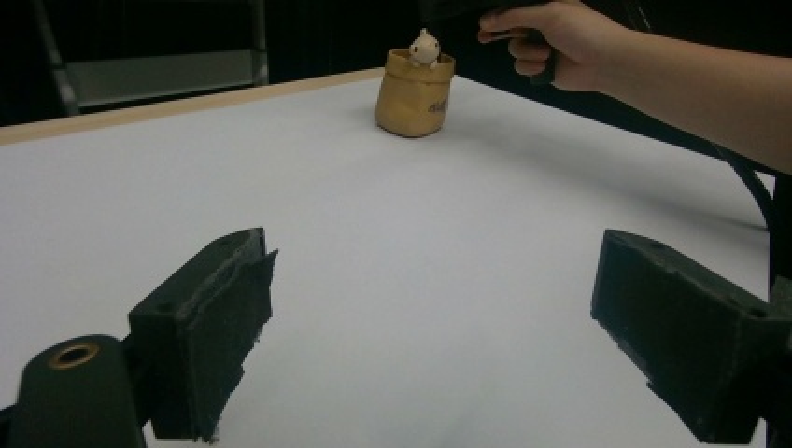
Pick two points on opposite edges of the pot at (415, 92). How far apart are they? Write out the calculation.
Physical size: about 6.9 cm
Edge pixels: (406, 135), (418, 67)
Size in pixels = sqrt((418 - 406)^2 + (135 - 67)^2) = 69 px
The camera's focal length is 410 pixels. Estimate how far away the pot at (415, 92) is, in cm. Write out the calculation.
Depth = focal length * physical size / size in pixels = 410 * 6.9 / 69 = 41.0 cm
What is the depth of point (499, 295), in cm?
25.1
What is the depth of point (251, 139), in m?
0.385
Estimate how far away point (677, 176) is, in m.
0.448
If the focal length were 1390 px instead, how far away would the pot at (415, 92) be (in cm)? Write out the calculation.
Depth = focal length * physical size / size in pixels = 1390 * 6.9 / 69 = 139.0 cm
